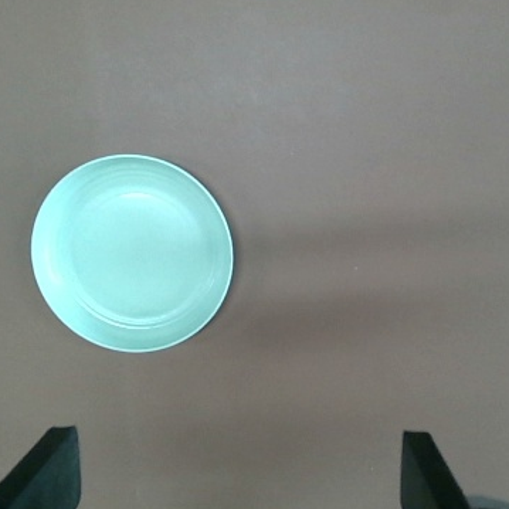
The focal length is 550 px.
To center the blue plate at (131, 236) on the gripper's axis, what sideways and vertical motion is required?
(1) 0.138 m left / 0.020 m up (2) 0.138 m right / 0.020 m up
1
how far forward must the claw go to be level with the blue plate at (131, 236)
(1) 0.114 m (2) 0.263 m (3) 0.399 m (4) 0.173 m
3
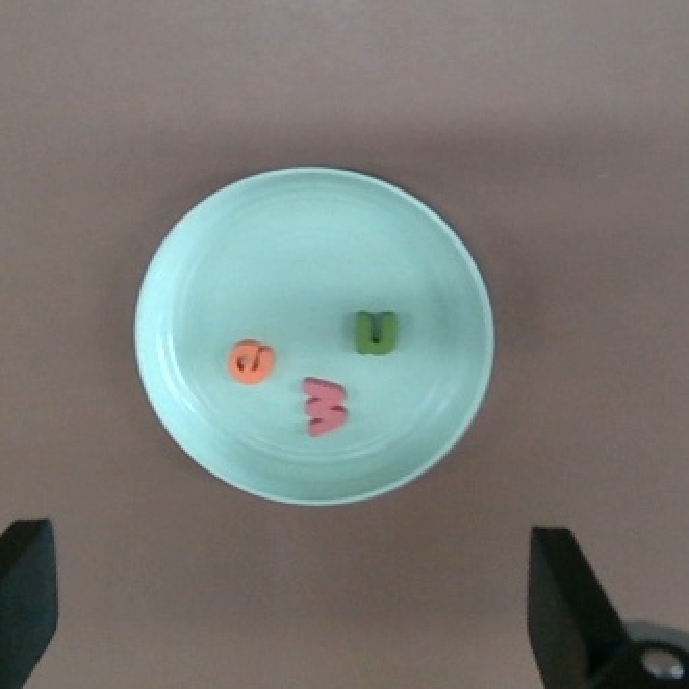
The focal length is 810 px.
To center the blue plate at (275, 261) on the gripper's axis, what sideways and vertical motion is required?
(1) 0.030 m right / 0.018 m up (2) 0.030 m left / 0.018 m up
2
how far forward must the claw go to be level with the blue plate at (275, 261)
(1) 1.068 m (2) 0.301 m (3) 0.459 m (4) 0.701 m
2
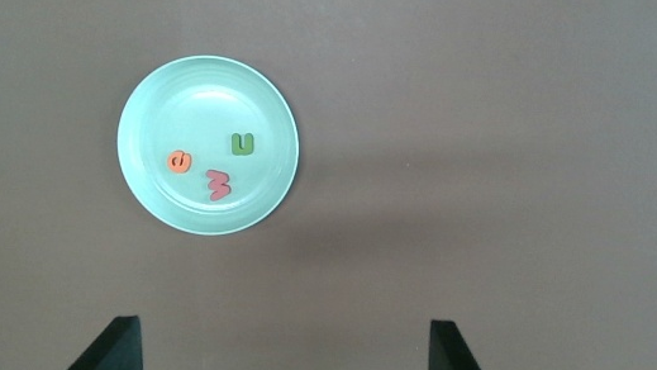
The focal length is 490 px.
To center the blue plate at (208, 142) on the gripper's axis, what sideways and vertical motion is required?
(1) 0.114 m right / 0.024 m up (2) 0.114 m right / 0.024 m down (3) 0.114 m left / 0.024 m up (4) 0.114 m left / 0.024 m down
3
how far forward must the claw go to be level with the blue plate at (208, 142)
(1) 0.243 m (2) 0.398 m
2
